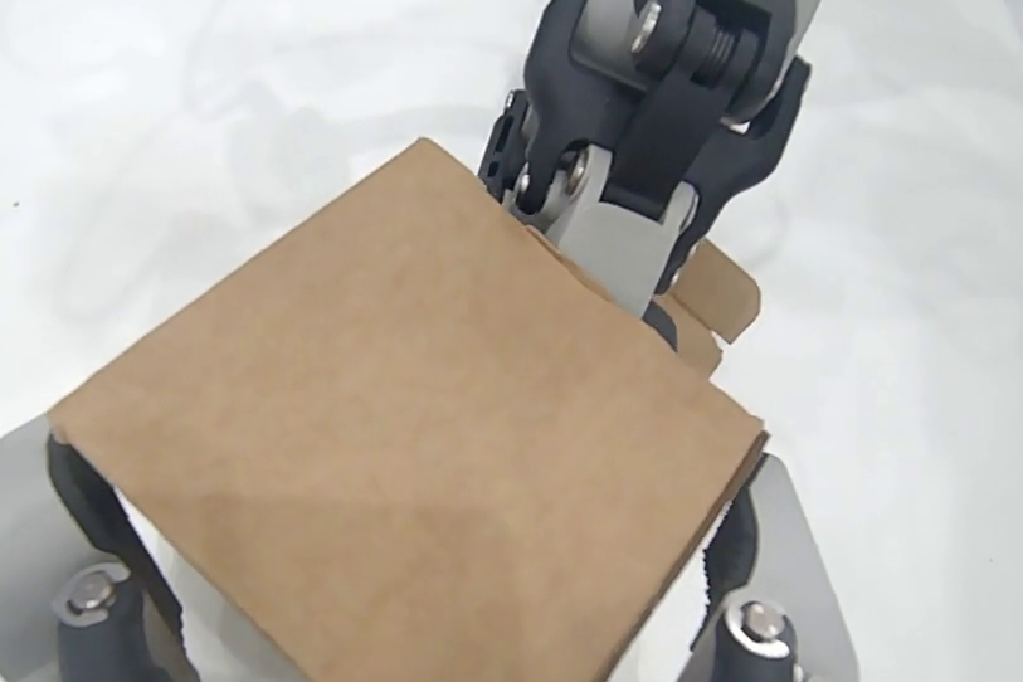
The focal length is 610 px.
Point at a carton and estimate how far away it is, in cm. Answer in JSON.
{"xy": [414, 531], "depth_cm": 8.4}
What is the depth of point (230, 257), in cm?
18.7
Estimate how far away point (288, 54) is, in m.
0.227
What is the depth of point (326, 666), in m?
0.078
